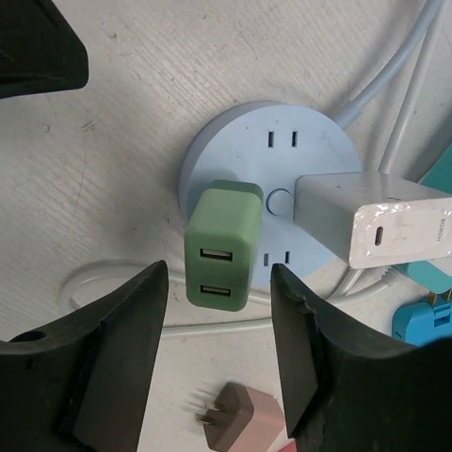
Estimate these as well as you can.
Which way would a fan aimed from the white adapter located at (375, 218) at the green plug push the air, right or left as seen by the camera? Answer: left
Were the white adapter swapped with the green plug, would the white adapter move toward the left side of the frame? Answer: yes
